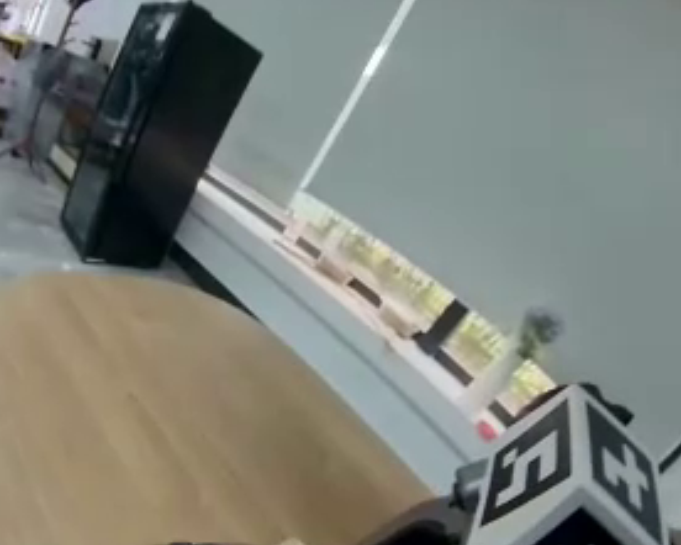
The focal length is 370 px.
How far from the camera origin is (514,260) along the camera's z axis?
1.374 metres

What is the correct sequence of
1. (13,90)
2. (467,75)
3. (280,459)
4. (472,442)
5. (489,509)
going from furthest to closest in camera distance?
1. (13,90)
2. (467,75)
3. (472,442)
4. (280,459)
5. (489,509)

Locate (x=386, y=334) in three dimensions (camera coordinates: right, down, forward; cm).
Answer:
(16.2, 21.0, 136.0)

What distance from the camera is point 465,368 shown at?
1479mm

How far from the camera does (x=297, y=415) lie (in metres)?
0.437

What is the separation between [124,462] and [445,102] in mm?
1628

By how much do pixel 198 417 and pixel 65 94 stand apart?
8.686 feet

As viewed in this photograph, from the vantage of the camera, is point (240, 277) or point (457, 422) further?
point (240, 277)

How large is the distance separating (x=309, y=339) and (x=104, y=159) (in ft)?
3.482

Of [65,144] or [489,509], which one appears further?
[65,144]

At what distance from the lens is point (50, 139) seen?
201.0 centimetres

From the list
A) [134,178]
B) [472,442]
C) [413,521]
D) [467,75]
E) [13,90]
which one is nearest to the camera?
[413,521]

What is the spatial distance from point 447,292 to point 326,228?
1.874ft

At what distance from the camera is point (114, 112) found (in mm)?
1253

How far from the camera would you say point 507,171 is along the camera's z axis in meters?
1.411

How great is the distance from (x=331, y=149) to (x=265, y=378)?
1.415 meters

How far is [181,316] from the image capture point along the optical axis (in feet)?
1.535

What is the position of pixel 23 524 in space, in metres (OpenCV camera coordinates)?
(-0.172, 0.143, 0.127)

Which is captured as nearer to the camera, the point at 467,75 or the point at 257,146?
the point at 467,75

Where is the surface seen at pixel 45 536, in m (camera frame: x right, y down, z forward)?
(-0.159, 0.151, 0.131)

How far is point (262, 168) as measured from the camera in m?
1.863

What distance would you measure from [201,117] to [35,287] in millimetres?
1218

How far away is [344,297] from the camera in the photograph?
1.457 meters
